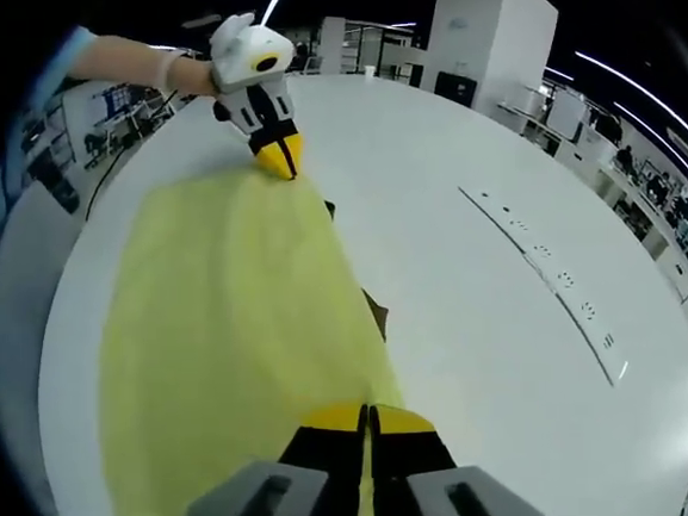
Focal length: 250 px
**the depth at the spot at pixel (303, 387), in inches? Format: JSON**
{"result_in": 4.7}

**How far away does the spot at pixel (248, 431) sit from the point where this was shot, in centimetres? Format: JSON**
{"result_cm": 10.1}

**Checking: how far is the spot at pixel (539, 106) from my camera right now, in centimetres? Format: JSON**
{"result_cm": 140.9}

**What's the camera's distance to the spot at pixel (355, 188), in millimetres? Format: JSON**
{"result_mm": 259}

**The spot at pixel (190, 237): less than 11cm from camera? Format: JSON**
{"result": false}

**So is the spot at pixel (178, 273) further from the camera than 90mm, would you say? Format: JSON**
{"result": true}

